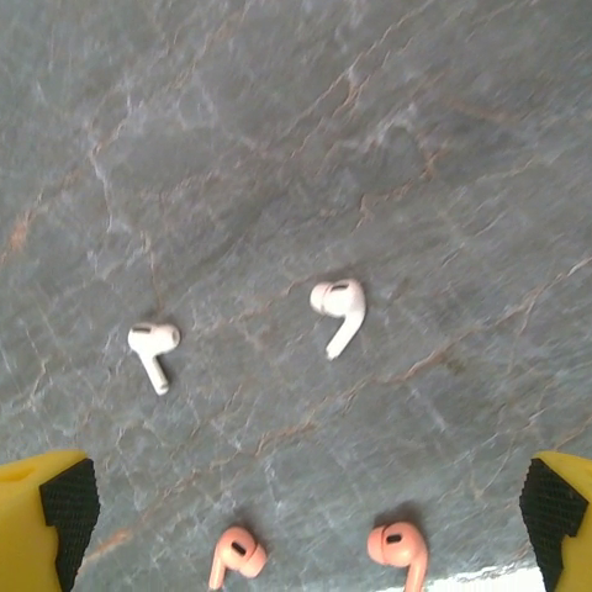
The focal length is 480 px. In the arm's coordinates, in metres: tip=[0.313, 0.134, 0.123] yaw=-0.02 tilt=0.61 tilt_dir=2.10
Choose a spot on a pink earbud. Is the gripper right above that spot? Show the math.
Pink earbud: at (237, 553)
Spot straight below the gripper: (401, 393)
Error right in the picture ≈ -0.067 m
Error up in the picture ≈ -0.067 m
Picture right, in the arm's axes = (cos(yaw), sin(yaw)) = (cos(-0.02), sin(-0.02)) = (1.000, -0.020)
Picture up, in the arm's axes = (-sin(yaw), cos(yaw)) = (0.020, 1.000)
Move = error right * picture right + error up * picture up = -0.067 * (1.000, -0.020) + (-0.067) * (0.020, 1.000) = (-0.068, -0.066) m
Goal = tip + move = (0.313, 0.134) + (-0.068, -0.066) = (0.245, 0.068) m
Length of the move = sqrt((-0.068)^2 + (-0.066)^2) = 0.095 m
Lined up (within 0.02 m)? 0.095 >= 0.02, so no
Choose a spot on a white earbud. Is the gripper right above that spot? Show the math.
White earbud: at (154, 345)
Spot straight below the gripper: (401, 393)
Error right in the picture ≈ -0.109 m
Error up in the picture ≈ 0.019 m
Picture right, in the arm's axes = (cos(yaw), sin(yaw)) = (cos(-0.02), sin(-0.02)) = (1.000, -0.020)
Picture up, in the arm's axes = (-sin(yaw), cos(yaw)) = (0.020, 1.000)
Move = error right * picture right + error up * picture up = -0.109 * (1.000, -0.020) + 0.019 * (0.020, 1.000) = (-0.109, 0.021) m
Goal = tip + move = (0.313, 0.134) + (-0.109, 0.021) = (0.204, 0.155) m
Length of the move = sqrt((-0.109)^2 + 0.021^2) = 0.111 m
Lined up (within 0.02 m)? 0.111 >= 0.02, so no
